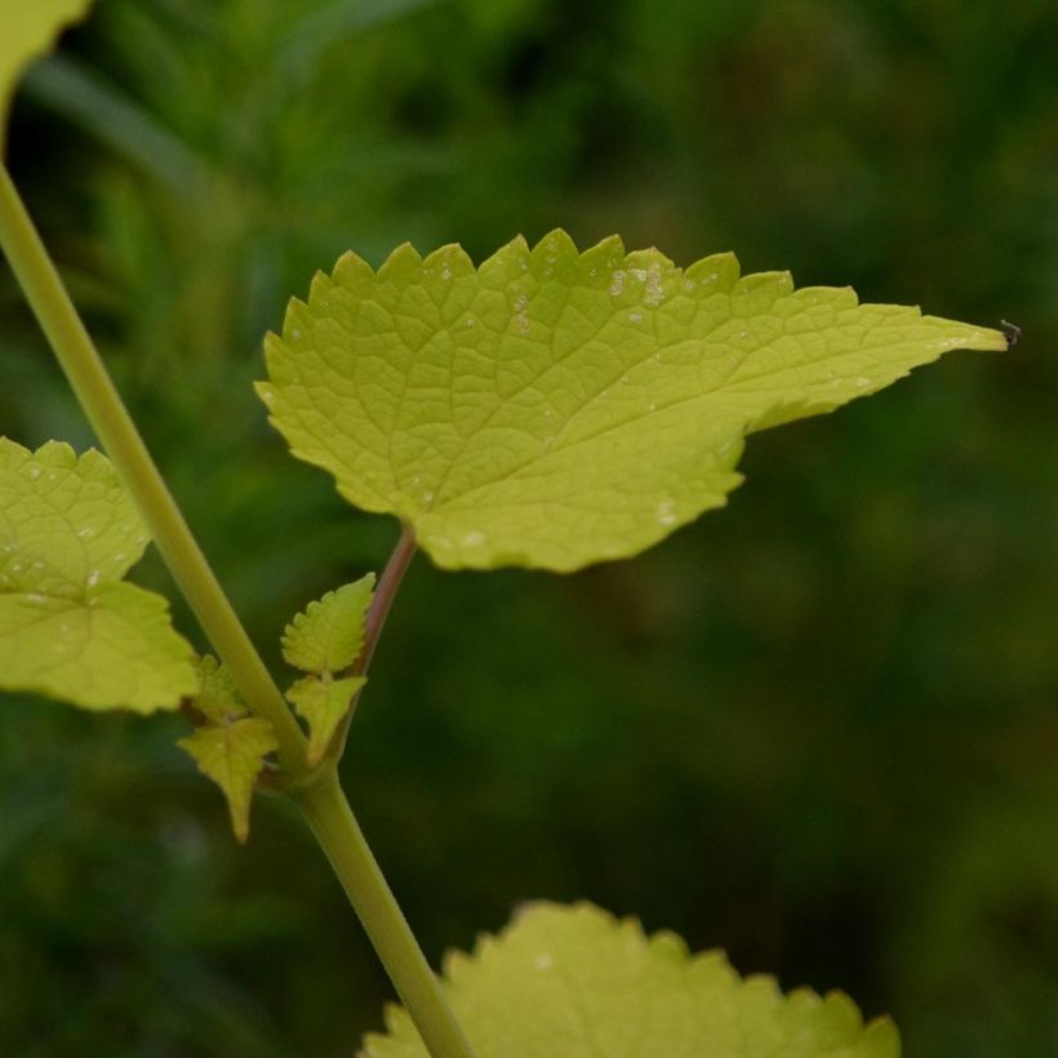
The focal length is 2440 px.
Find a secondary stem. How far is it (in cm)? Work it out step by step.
Pixel: (374, 628)
Edges: (325, 765), (408, 525)
Size in the image = √((408 − 325)² + (765 − 525)²) = 254 px
Real size ≈ 2.0 cm
Distance from the camera = focal length × real size / size in the image = 2440 × 2.0 / 254 = 19.2 cm
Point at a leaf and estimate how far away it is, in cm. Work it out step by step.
Pixel: (568, 391)
Edges: (274, 412), (1001, 345)
Size in the image = √((1001 − 274)² + (412 − 345)²) = 730 px
Real size ≈ 5.8 cm
Distance from the camera = focal length × real size / size in the image = 2440 × 5.8 / 730 = 19.4 cm
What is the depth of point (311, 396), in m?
0.194
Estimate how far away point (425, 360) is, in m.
0.196
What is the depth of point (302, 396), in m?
0.193
